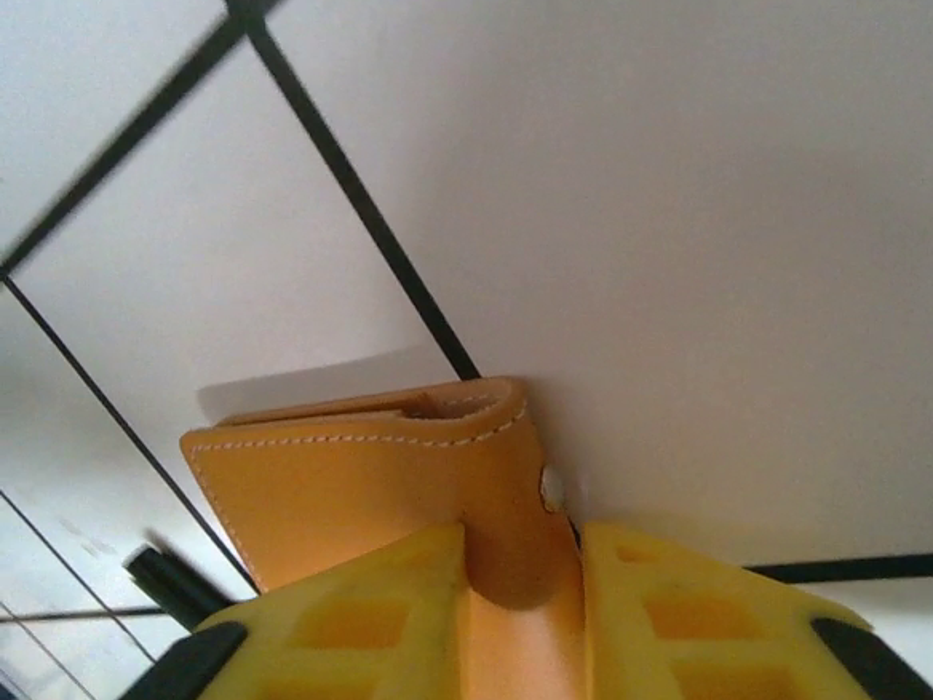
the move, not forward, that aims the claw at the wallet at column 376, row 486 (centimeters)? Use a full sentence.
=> Getting the TCP in line with the wallet at column 376, row 486 takes 2 cm to the left and 1 cm up.
